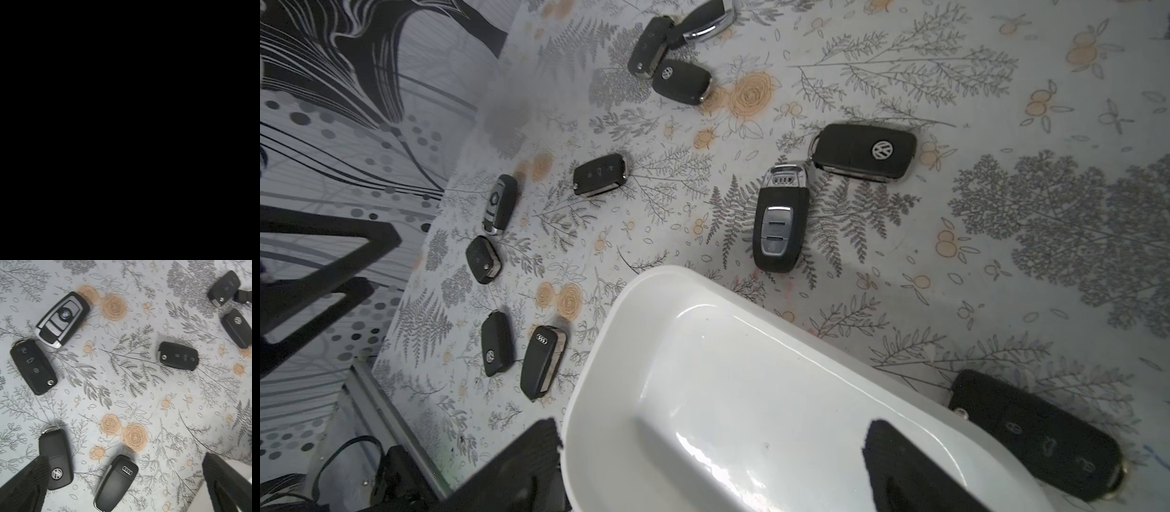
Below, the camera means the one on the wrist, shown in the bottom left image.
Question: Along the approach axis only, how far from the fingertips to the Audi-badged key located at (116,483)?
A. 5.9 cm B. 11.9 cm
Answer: A. 5.9 cm

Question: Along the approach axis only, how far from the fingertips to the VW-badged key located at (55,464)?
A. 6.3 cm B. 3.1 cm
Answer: A. 6.3 cm

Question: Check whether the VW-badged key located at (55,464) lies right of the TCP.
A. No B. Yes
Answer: A. No

